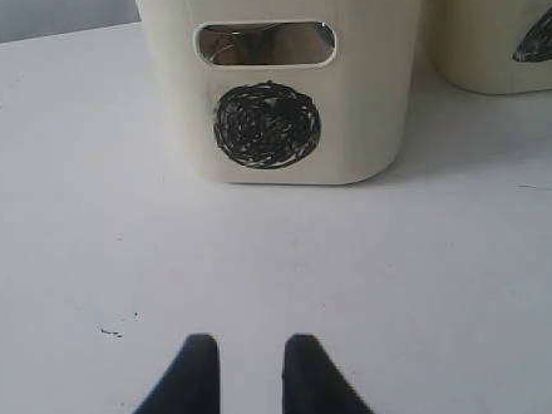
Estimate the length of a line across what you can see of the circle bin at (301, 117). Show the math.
True size ≈ 15.9 cm
Edges: (154, 62), (412, 62)
Size in the image = 412 − 154 = 258 px
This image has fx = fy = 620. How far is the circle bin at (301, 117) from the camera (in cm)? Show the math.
Distance from the camera = focal length × true size ÷ size in the image = 620 × 15.9 ÷ 258 = 38.2 cm
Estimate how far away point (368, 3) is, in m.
0.330
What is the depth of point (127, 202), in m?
0.451
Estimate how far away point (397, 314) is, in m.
0.341
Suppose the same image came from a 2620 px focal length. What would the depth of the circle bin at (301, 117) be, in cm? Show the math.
Distance from the camera = focal length × true size ÷ size in the image = 2620 × 15.9 ÷ 258 = 161.5 cm
